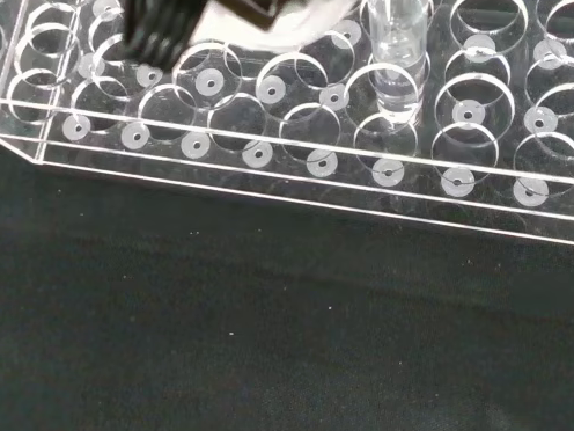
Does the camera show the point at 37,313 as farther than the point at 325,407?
Yes

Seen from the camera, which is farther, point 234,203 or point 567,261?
point 234,203

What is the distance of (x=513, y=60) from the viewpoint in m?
0.247

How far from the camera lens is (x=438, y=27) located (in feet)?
0.834

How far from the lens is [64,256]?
0.262m

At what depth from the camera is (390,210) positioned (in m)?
0.245

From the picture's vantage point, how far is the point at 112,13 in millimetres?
276

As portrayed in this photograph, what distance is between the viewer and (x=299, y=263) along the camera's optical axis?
9.75 inches

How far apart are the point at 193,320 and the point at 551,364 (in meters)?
0.120

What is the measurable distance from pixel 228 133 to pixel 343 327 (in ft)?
0.265

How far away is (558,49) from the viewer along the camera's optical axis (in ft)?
0.802

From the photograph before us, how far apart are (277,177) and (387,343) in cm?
7.0

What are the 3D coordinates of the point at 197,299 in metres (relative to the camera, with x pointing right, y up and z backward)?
(-0.032, -0.030, -0.251)

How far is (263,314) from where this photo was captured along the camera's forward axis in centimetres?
24.6

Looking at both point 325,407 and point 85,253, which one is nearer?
point 325,407

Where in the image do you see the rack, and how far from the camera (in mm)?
(302, 147), 254 mm

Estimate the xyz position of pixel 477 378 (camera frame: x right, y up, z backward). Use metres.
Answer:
(0.062, -0.053, -0.230)

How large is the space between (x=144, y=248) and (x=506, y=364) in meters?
0.131
